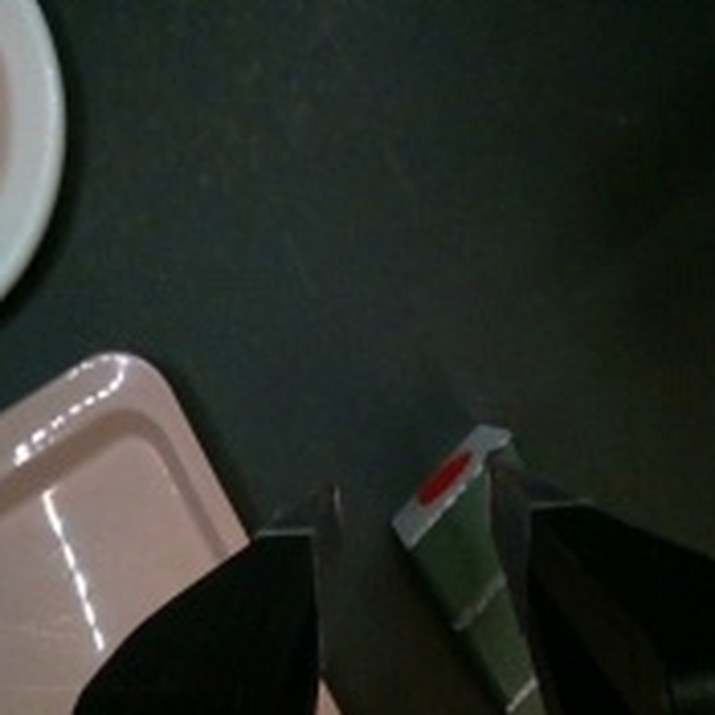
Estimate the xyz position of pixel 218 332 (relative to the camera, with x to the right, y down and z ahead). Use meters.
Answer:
(-0.044, -0.006, 0.211)

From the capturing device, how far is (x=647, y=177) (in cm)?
21.7

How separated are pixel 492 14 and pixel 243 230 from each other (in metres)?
0.099

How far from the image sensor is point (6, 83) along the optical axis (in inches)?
7.89

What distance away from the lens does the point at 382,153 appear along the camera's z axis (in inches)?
8.36

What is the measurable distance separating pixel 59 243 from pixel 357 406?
0.102m

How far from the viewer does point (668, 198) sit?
0.712 ft

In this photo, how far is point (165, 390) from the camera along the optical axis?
19.8 cm

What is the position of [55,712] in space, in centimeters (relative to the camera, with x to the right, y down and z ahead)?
(-9.3, 8.3, 19.9)

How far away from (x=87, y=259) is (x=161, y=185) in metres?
0.029

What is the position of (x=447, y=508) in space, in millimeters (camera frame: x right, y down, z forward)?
(27, 34, 189)

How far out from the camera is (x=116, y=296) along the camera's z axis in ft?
0.690

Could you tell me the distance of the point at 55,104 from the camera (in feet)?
0.653

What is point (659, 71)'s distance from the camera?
218 millimetres

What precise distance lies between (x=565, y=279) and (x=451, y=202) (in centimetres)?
4.4

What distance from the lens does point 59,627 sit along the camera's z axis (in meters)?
0.201

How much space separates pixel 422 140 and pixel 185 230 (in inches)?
3.15

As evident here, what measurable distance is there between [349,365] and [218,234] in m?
0.053
